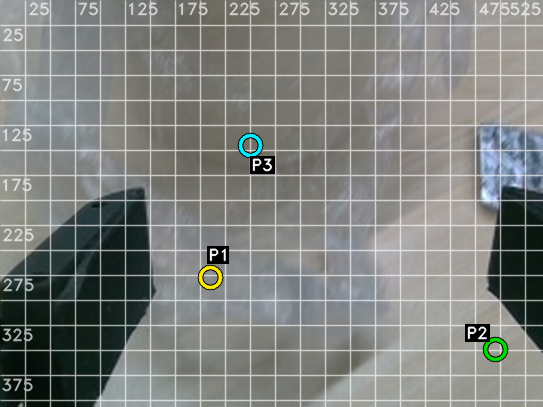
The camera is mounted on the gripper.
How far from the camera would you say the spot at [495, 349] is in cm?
approximately 17.2 cm
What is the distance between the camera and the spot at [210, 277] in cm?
approximately 17.6 cm
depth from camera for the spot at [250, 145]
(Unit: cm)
approximately 19.3 cm
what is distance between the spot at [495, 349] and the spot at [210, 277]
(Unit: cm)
approximately 11.1 cm
